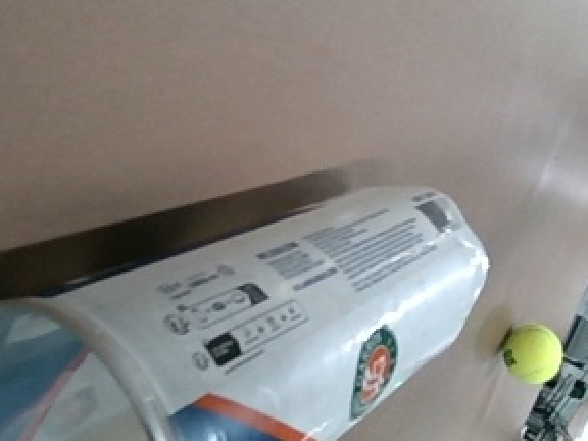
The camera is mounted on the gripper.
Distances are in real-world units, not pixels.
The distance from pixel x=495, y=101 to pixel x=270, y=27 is 27 cm.
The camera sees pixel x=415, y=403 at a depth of 64 cm.
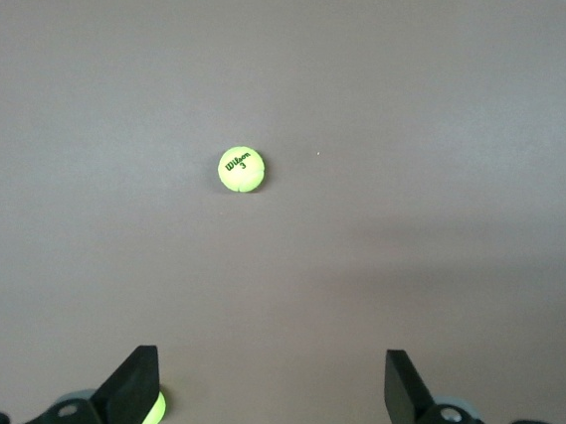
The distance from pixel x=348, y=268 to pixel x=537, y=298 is 33 cm.
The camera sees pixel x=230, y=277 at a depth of 63 cm.
